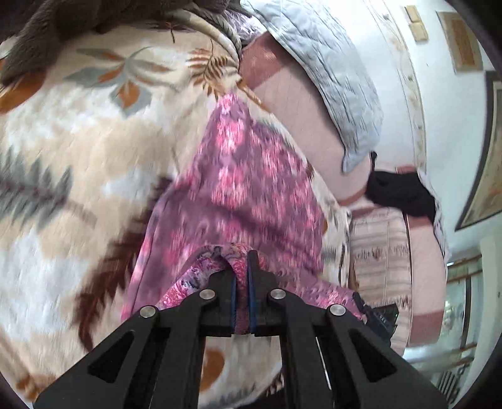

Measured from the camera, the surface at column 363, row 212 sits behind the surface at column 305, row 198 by 0.386 metres.
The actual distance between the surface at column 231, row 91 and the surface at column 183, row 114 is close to 0.169 metres.
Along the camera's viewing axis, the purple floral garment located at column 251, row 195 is 0.316 metres out.
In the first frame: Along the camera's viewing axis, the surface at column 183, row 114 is 0.241 metres out.
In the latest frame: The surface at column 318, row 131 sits 0.559 metres from the camera.
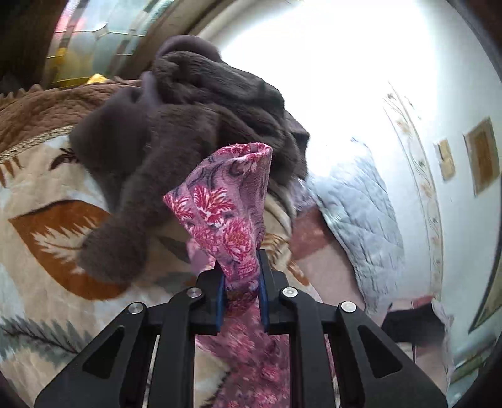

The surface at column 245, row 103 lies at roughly 0.291 metres from the camera.
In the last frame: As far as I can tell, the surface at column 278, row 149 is 0.347 metres from the camera.
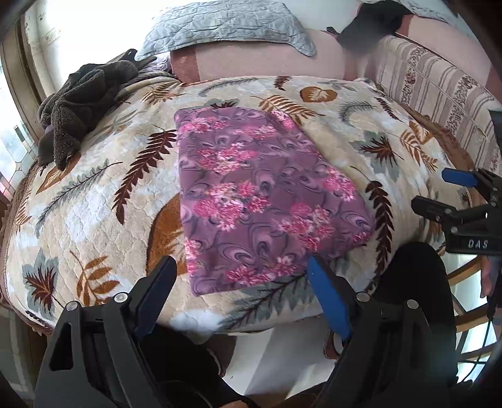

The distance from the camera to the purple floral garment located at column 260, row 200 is 0.203 metres.
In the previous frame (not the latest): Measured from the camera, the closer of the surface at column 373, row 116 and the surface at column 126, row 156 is the surface at column 126, row 156.
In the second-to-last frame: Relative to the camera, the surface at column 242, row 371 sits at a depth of 0.212 metres.
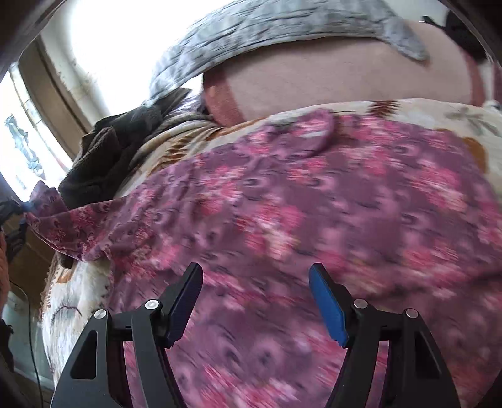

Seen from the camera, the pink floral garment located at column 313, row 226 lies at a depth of 0.163 metres.
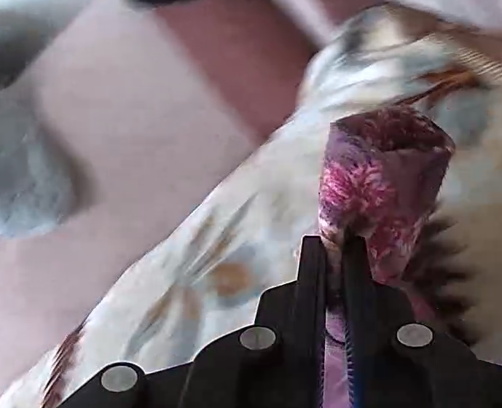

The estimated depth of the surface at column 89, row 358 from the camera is 0.380 metres.
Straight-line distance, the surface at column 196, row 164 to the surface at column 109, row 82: 0.118 metres.
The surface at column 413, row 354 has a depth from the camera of 0.073 metres.
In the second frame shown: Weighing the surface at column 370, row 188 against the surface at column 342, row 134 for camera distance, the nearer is the surface at column 370, row 188.
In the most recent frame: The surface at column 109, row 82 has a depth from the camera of 0.408 metres.
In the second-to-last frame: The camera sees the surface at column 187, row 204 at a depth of 0.221 metres.
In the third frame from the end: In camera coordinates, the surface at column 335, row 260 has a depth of 0.209 metres.
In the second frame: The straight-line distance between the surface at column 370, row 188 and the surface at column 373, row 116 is 0.308 metres.
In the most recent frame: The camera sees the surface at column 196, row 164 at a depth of 0.440 metres.
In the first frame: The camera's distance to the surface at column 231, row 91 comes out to 0.353 metres.
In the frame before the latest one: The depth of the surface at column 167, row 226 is 0.222 metres.
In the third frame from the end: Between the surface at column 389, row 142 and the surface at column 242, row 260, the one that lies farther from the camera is the surface at column 389, row 142.
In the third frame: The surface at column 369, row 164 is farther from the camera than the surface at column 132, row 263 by 0.088 metres.
